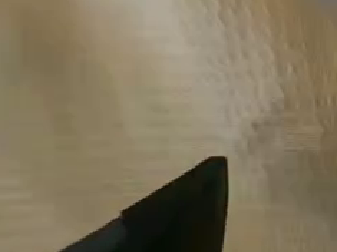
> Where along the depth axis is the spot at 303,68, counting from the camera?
11.2 cm
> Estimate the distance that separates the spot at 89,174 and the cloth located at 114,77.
2.8 cm
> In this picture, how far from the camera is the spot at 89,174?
14.1 cm
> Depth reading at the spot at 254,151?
12.1 cm
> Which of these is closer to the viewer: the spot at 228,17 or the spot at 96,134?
The spot at 228,17
